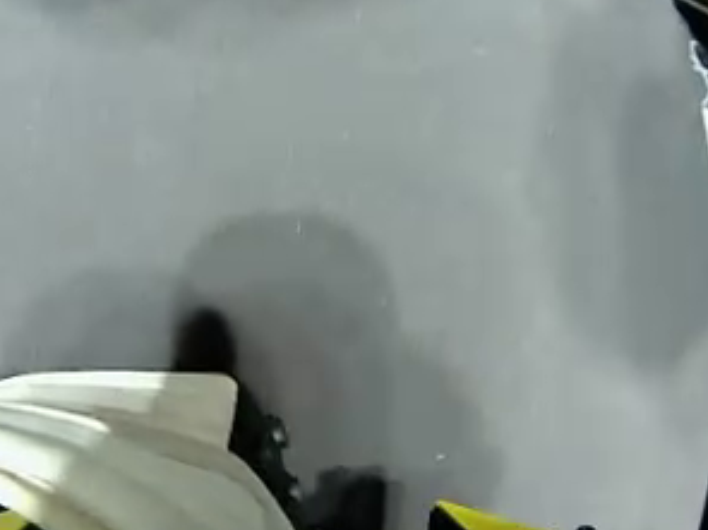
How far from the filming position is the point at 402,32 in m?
0.182

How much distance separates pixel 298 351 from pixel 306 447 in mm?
30

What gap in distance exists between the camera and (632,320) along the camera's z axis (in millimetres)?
193

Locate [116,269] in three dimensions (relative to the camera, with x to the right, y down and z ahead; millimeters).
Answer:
(-72, 0, 143)

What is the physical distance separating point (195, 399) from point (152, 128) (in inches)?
3.46

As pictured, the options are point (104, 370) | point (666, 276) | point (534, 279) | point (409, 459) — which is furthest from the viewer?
point (666, 276)

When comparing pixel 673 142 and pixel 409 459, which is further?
pixel 673 142

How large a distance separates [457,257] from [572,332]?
2.24 inches

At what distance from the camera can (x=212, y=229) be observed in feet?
0.502

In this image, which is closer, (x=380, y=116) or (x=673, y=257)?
(x=380, y=116)

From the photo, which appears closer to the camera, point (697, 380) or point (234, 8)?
point (234, 8)

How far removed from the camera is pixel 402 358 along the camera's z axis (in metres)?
0.163

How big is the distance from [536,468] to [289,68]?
169 mm

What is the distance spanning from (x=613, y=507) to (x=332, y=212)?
0.169m

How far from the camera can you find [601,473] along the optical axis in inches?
7.08

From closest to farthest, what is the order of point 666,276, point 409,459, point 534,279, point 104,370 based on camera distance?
point 104,370
point 409,459
point 534,279
point 666,276

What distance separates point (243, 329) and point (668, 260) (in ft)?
0.624

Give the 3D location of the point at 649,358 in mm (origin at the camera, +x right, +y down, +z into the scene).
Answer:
(131, 36, 193)

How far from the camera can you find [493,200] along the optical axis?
0.180 metres

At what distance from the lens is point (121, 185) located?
0.484 ft

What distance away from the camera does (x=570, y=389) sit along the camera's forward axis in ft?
0.589

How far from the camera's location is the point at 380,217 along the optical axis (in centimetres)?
16.8

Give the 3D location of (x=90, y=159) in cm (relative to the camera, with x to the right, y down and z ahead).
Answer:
(-8.3, -3.6, 14.6)
